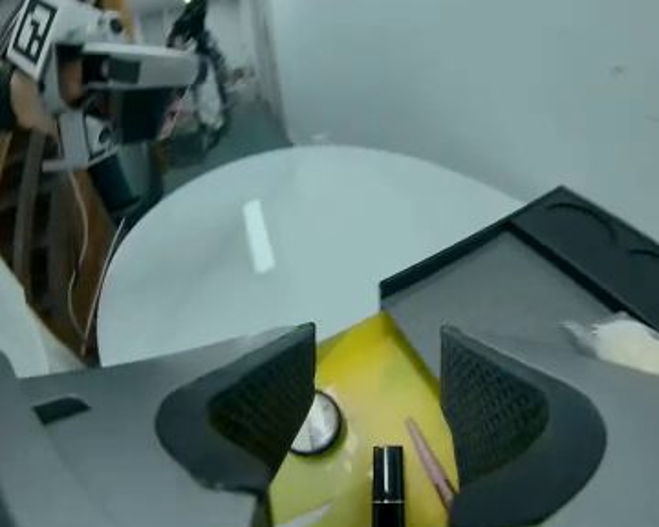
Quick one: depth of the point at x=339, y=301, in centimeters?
29.0 cm.

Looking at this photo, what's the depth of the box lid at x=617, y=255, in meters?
0.168 m.

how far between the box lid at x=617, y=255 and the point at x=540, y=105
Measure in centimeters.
24.2 cm.

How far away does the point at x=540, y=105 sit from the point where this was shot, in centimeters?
26.7 cm.

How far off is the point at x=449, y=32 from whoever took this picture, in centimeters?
35.2 cm.

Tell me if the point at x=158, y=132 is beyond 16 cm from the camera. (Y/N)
Y.

